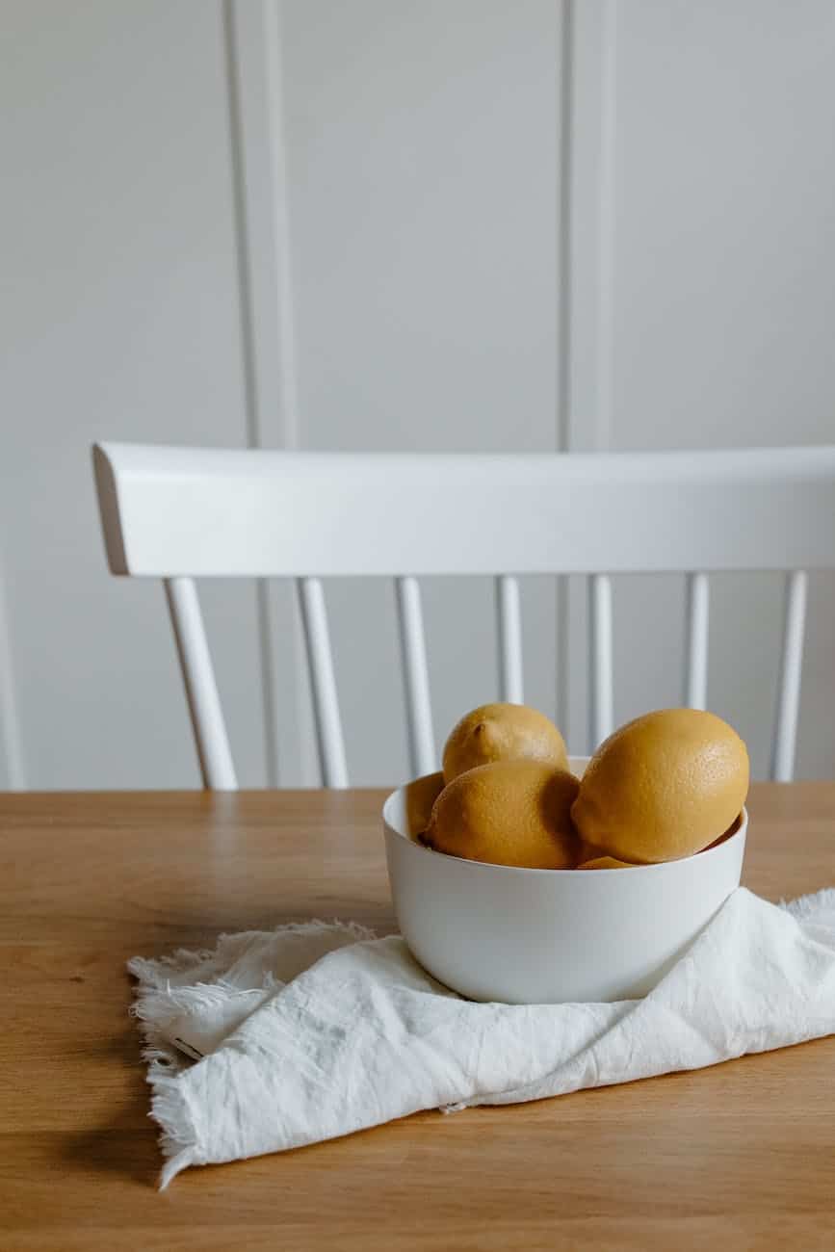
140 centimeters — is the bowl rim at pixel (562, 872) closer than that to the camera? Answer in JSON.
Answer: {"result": true}
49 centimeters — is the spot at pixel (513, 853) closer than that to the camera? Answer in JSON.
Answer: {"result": false}
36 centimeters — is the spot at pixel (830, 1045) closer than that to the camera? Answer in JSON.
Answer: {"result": false}
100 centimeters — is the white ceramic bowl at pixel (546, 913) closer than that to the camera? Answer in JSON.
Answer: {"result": true}
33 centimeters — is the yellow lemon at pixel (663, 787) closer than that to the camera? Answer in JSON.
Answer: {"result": false}
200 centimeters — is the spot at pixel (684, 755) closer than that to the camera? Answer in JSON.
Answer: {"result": true}
